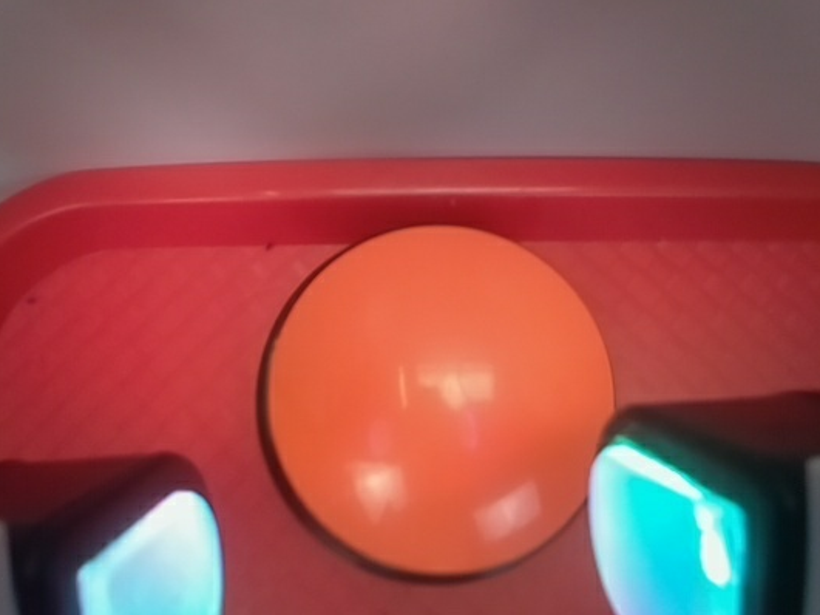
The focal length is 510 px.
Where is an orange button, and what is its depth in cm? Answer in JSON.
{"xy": [436, 396], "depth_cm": 10.0}
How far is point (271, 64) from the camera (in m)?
0.109
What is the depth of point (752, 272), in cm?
14.6
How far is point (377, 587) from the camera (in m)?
0.125
